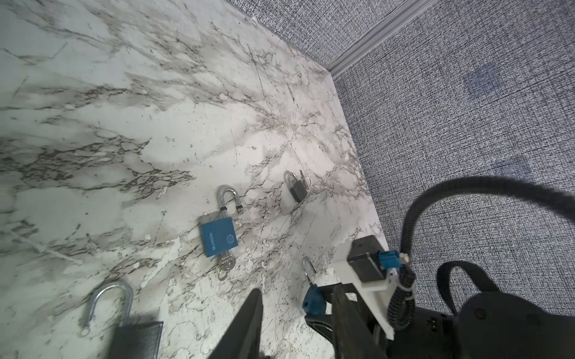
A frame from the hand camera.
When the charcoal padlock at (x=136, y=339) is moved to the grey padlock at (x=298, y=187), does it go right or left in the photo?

right

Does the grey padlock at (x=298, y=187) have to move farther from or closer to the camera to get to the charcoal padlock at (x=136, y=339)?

closer

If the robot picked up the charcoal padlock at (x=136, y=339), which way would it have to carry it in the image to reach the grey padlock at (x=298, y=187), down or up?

up

